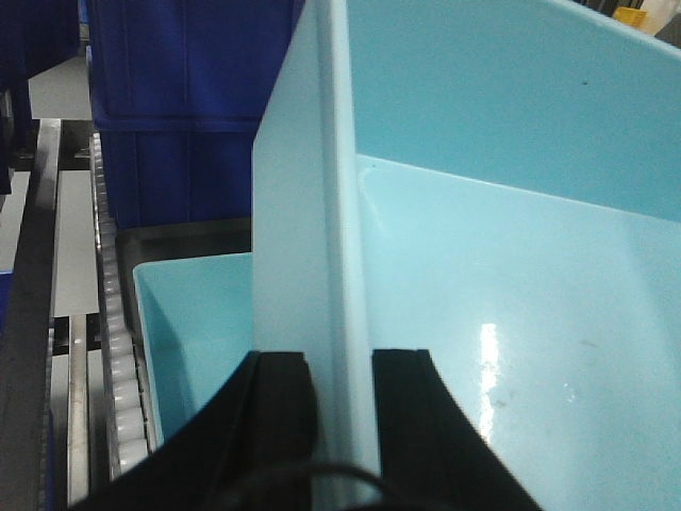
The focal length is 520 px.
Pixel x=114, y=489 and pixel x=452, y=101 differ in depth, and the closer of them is pixel x=114, y=489.
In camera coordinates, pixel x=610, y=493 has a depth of 9.0 in.
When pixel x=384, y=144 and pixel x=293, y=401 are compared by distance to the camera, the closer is pixel x=293, y=401.
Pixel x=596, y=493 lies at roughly 8.8 in from the camera.
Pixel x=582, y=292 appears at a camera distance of 10.3 in.
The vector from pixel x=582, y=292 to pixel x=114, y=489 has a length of 9.8 in.
